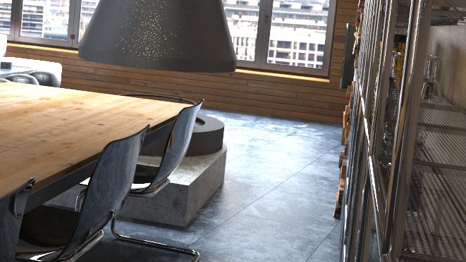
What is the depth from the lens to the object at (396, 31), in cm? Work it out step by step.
Edge pixels: (356, 29), (406, 29)
Actual size across the line of sight ≈ 32.2 cm
Size in the image = 406 − 356 = 50 px
Focal length ≈ 630 px
Distance from the camera = focal length × actual size ÷ size in the image = 630 × 32.2 ÷ 50 = 405.7 cm
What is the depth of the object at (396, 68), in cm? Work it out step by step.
Edge pixels: (399, 41), (394, 87)
Actual size across the line of sight ≈ 21.7 cm
Size in the image = √((399 − 394)² + (87 − 41)²) = 46 px
Distance from the camera = focal length × actual size ÷ size in the image = 630 × 21.7 ÷ 46 = 297.2 cm
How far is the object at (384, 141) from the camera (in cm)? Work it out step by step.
Edge pixels: (345, 140), (394, 140)
Actual size across the line of sight ≈ 31.5 cm
Size in the image = 394 − 345 = 49 px
Distance from the camera = focal length × actual size ÷ size in the image = 630 × 31.5 ÷ 49 = 405.0 cm
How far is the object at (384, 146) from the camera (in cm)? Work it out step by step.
Edge pixels: (345, 142), (393, 146)
Actual size across the line of sight ≈ 31.5 cm
Size in the image = √((393 − 345)² + (146 − 142)²) = 48 px
Distance from the camera = focal length × actual size ÷ size in the image = 630 × 31.5 ÷ 48 = 413.4 cm
